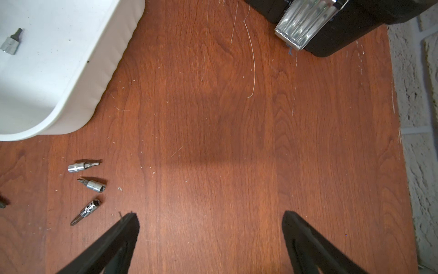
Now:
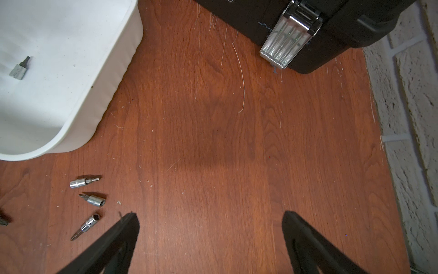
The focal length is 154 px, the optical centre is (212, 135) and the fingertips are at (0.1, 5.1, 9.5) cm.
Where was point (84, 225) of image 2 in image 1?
[84, 210]
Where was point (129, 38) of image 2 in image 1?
[130, 10]
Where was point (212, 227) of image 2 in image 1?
[216, 217]
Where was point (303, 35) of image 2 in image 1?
[328, 8]
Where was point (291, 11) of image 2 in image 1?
out of view
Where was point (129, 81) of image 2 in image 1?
[130, 59]
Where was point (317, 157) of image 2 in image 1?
[330, 148]
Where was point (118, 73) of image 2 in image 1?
[118, 49]
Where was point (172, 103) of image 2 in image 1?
[176, 85]
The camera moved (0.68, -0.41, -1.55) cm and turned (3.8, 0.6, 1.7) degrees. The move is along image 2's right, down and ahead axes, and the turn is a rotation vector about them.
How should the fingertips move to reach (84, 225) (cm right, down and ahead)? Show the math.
In image 1: (84, 210)
Lens distortion: small
With the camera's turn undone = (84, 210) rotated by (-3.8, -0.6, -1.7) degrees = (79, 228)
Shift in x = 79 - 84 = -5 px, too small to triangulate
Estimated depth ≈ 19.2 cm
Right of the camera ≈ -16.0 cm
Down from the camera ≈ 10.5 cm
From the fingertips = (right, down, depth) - fingertips = (-16.0, 10.5, 19.2) - (0.1, 5.1, 9.5) = (-16.1, 5.4, 9.7) cm
Is that point where the fingertips would close? no
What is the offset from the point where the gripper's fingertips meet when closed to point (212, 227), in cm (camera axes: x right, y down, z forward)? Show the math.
In image 1: (216, 217)
Lens distortion: small
With the camera's turn undone = (216, 217) rotated by (-3.8, -0.6, -1.7) degrees = (217, 230)
Shift in x = 217 - 212 = 5 px, too small to triangulate
Estimated depth ≈ 21.7 cm
Right of the camera ≈ -0.1 cm
Down from the camera ≈ 12.2 cm
From the fingertips = (right, down, depth) - fingertips = (-0.1, 12.2, 21.7) - (0.1, 5.1, 9.5) = (-0.2, 7.1, 12.2) cm
Is that point where the fingertips would close? no
